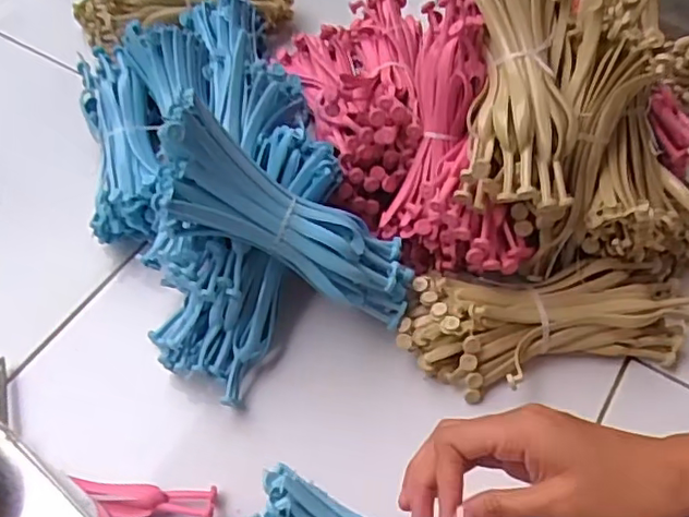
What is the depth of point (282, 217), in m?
0.44
